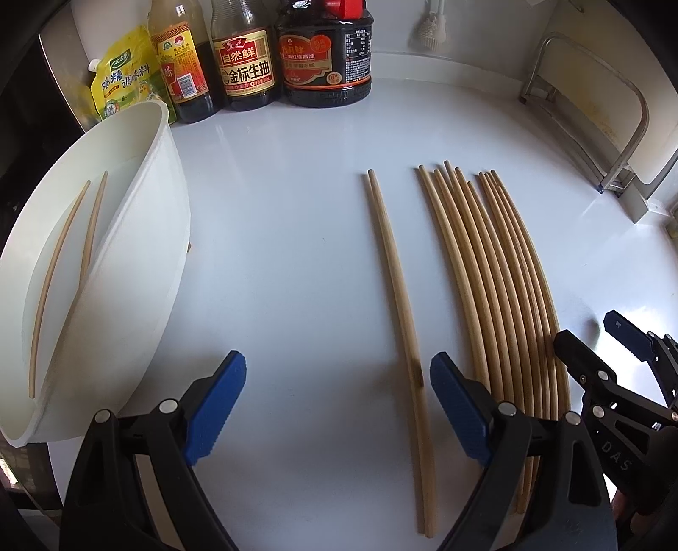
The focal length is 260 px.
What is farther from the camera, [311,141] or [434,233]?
[311,141]

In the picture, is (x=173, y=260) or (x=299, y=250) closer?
(x=173, y=260)

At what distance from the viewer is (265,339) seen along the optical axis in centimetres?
13.4

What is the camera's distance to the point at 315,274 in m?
0.149

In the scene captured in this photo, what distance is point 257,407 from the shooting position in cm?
11.8

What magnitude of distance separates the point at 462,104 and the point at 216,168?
0.977 ft

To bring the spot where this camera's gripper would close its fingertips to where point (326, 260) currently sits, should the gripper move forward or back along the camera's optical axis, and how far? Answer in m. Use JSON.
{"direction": "forward", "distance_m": 0.022}

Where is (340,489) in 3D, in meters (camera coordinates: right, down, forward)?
(0.001, 0.102, 0.100)

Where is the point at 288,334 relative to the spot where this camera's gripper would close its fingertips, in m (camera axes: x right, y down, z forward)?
(-0.026, -0.008, 0.004)

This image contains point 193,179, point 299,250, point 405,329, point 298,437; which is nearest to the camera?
point 298,437

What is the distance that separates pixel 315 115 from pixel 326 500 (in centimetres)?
31.1

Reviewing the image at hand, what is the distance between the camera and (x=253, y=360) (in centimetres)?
12.9

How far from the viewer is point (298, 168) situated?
18.9 cm

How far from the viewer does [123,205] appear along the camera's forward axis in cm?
7.2

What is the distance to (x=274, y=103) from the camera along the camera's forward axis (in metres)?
0.244

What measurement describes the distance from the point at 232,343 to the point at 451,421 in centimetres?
11.5

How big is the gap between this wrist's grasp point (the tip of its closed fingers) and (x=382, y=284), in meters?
0.045

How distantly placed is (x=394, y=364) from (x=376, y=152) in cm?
16.6

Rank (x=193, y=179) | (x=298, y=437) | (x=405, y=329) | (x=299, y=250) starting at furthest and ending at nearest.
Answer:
(x=193, y=179) > (x=299, y=250) > (x=405, y=329) > (x=298, y=437)

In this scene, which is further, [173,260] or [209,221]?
[209,221]

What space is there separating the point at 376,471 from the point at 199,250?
0.564 feet

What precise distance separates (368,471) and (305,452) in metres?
0.033

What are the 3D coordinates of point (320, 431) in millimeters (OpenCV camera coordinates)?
(-9, 73, 113)

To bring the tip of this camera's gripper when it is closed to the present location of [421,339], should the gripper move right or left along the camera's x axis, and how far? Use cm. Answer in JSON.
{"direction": "right", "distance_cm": 4.5}

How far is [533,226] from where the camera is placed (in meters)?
0.163

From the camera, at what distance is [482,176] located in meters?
0.179

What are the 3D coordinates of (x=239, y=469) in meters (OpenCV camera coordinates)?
(-0.052, 0.097, 0.103)
